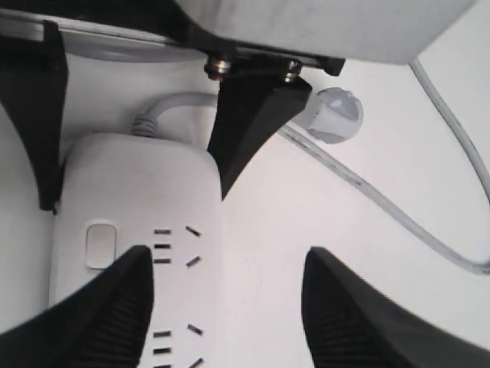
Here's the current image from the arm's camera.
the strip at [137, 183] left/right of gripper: left
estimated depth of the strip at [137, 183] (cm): 18.0
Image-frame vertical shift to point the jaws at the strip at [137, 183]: up
